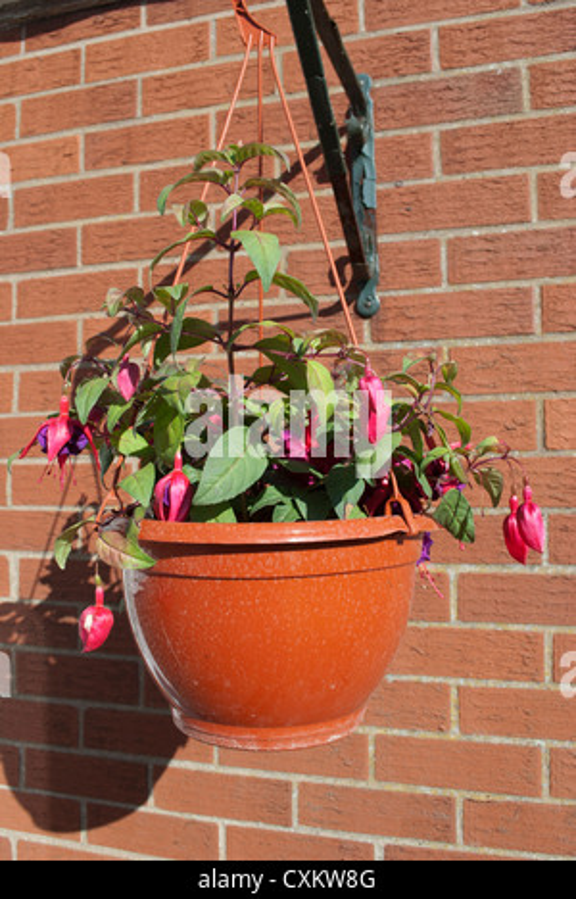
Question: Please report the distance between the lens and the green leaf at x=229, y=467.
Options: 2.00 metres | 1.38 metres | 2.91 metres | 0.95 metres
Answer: 0.95 metres

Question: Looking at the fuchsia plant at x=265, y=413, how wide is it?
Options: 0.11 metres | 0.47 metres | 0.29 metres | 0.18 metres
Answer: 0.47 metres

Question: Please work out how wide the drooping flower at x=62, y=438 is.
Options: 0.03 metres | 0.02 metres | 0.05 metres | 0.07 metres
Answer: 0.07 metres

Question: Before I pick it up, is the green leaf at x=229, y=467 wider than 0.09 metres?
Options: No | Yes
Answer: No

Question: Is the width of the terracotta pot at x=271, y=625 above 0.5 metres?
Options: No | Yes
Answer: No

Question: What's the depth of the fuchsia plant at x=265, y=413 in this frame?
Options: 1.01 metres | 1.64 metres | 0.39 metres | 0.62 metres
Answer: 1.01 metres

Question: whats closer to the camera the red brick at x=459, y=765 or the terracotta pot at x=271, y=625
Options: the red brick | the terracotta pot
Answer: the terracotta pot

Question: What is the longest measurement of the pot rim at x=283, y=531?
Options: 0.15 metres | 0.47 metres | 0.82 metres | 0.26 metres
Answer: 0.26 metres

